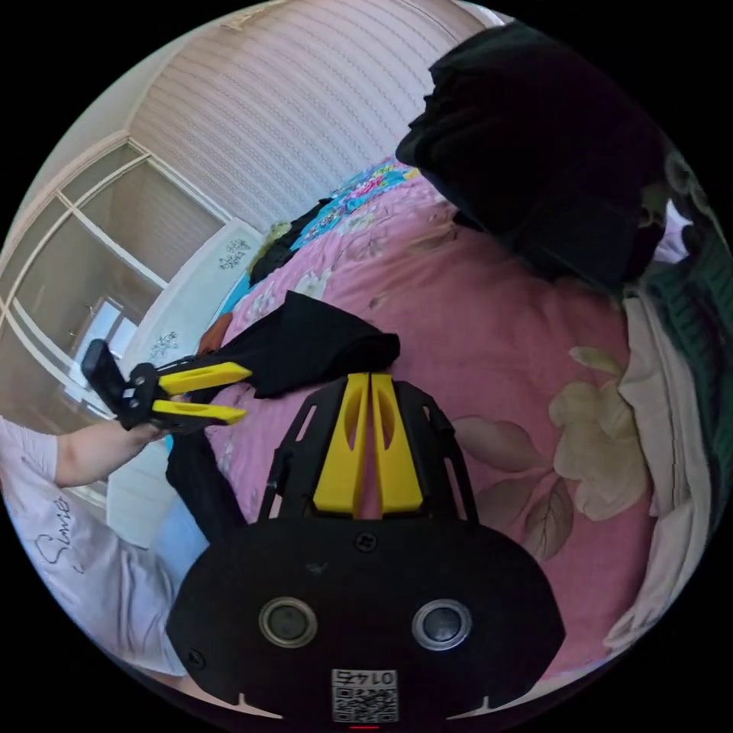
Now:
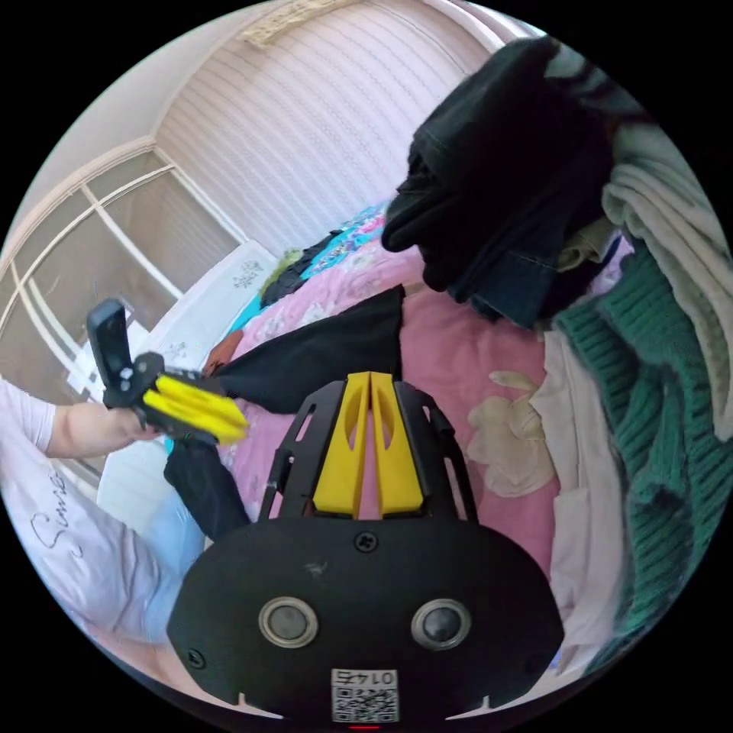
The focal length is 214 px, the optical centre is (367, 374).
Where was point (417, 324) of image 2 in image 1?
[449, 283]
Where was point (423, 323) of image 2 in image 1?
[458, 281]
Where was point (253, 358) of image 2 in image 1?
[244, 341]
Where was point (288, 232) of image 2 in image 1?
[274, 207]
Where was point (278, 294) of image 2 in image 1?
[267, 269]
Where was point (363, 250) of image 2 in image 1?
[361, 212]
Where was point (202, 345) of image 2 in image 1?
[192, 333]
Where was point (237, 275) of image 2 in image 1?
[223, 256]
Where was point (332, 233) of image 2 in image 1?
[321, 202]
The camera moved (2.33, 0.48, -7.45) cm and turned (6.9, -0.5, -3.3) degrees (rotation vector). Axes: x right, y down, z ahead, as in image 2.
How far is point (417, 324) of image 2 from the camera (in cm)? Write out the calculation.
Match in image 1: (449, 283)
Lens distortion: too large to triangulate
Depth by eye ≈ 28.2 cm
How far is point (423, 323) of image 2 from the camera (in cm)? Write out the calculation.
Match in image 1: (458, 281)
Lens distortion: too large to triangulate
Depth by eye ≈ 27.7 cm
